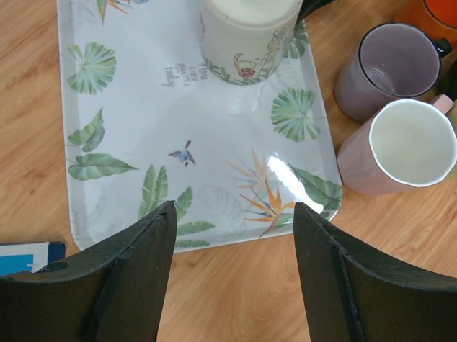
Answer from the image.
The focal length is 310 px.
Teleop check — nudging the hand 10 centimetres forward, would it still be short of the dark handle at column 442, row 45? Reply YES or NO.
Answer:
YES.
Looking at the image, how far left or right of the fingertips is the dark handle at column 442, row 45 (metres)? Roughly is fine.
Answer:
0.23 metres to the right.
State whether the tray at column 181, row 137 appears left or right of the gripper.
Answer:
Left.
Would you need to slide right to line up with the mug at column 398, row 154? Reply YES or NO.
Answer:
YES.
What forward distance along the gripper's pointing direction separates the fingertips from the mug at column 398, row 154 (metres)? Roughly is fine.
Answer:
About 0.14 metres.
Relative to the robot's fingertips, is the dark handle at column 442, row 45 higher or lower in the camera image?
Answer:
Higher.
